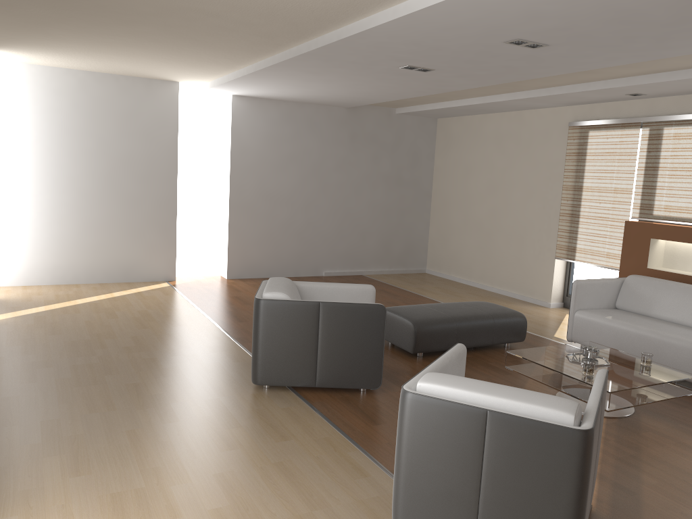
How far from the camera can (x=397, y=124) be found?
30.5 ft

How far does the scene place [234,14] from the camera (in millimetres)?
4198

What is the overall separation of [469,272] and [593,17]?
5756 millimetres

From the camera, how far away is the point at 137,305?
653 cm

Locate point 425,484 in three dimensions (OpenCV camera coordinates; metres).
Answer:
(0.32, 0.92, 2.44)

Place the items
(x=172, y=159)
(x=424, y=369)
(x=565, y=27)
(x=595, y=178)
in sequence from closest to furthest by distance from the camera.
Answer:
(x=424, y=369), (x=565, y=27), (x=595, y=178), (x=172, y=159)

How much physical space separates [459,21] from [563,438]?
266 centimetres

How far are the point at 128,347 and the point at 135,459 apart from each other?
6.71ft

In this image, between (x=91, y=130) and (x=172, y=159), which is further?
(x=172, y=159)

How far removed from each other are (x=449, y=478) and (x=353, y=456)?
38.7 inches

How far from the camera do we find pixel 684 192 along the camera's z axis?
6.02 m

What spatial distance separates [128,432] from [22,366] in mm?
1518

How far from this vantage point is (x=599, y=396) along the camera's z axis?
8.25 feet

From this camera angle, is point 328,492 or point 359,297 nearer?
point 328,492

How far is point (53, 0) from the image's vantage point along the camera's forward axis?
4.09 metres

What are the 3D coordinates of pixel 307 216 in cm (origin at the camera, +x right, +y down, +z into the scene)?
(-56, -63, 881)

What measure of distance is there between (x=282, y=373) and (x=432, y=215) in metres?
6.13

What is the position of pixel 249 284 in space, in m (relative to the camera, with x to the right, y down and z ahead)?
(-1.31, 0.33, 8.09)

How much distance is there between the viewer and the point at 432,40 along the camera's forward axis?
431cm

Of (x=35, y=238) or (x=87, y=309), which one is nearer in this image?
(x=87, y=309)

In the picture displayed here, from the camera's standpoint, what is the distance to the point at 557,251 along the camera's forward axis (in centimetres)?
749

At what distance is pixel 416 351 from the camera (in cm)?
507

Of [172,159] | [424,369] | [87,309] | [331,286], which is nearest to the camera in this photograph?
[424,369]
